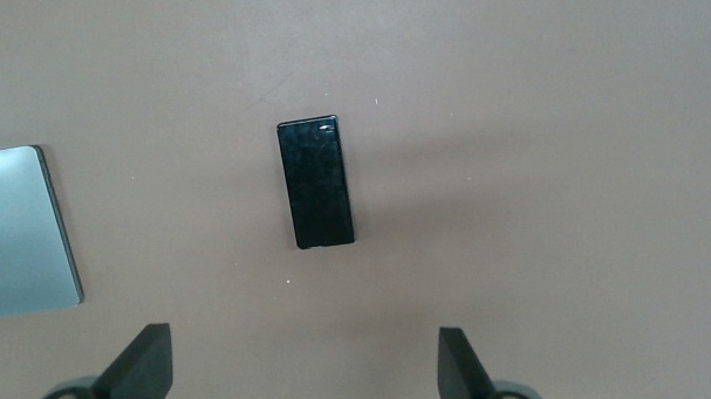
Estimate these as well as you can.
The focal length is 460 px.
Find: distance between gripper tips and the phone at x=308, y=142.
roughly 386 millimetres

